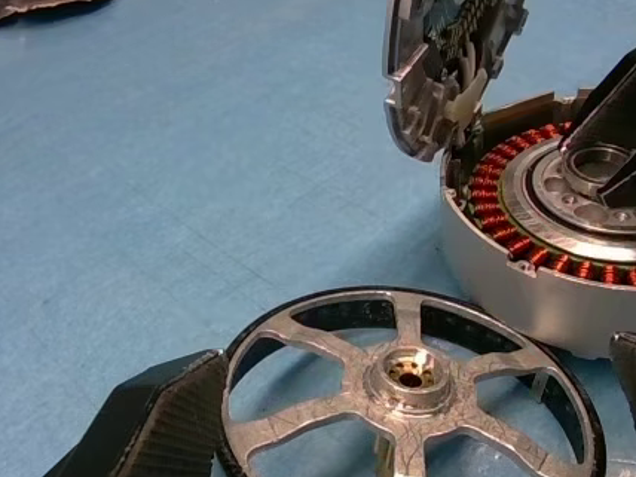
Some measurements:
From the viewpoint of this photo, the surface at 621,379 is 9 cm away.
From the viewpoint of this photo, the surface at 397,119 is 13 cm away.
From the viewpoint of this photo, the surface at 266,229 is 20 cm away.
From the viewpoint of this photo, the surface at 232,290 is 18 cm away.
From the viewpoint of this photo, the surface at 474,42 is 16 cm away.
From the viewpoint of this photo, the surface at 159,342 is 17 cm away.
